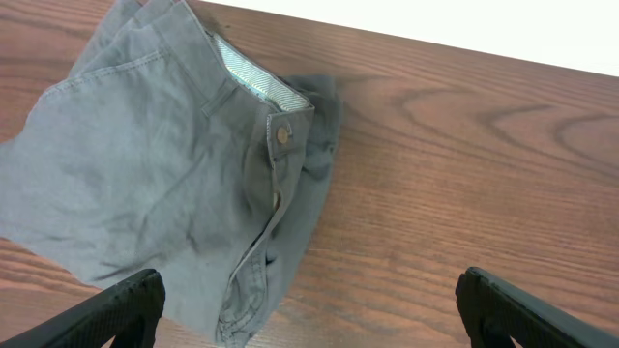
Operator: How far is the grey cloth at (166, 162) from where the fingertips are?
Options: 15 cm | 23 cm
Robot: 23 cm
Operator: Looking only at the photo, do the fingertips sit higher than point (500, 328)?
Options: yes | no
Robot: yes
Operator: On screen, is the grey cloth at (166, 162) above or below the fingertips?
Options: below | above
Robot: above
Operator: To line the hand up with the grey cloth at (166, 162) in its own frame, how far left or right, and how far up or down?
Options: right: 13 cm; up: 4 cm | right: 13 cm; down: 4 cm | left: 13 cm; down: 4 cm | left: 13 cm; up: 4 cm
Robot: left: 13 cm; down: 4 cm
